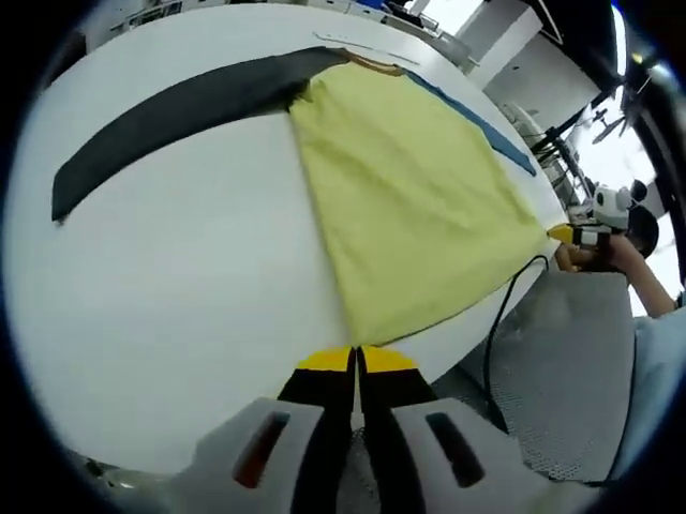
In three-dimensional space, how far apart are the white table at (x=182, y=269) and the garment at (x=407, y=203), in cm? 17.6 cm
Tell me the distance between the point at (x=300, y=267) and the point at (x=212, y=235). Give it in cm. 6.2 cm
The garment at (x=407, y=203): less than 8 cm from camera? no
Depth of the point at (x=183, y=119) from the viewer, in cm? 13.9 cm
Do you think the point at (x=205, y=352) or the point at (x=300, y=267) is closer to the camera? the point at (x=205, y=352)
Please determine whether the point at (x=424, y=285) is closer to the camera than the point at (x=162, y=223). no
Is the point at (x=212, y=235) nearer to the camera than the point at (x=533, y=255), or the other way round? the point at (x=212, y=235)
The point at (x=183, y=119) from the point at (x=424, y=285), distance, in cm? 26.4 cm
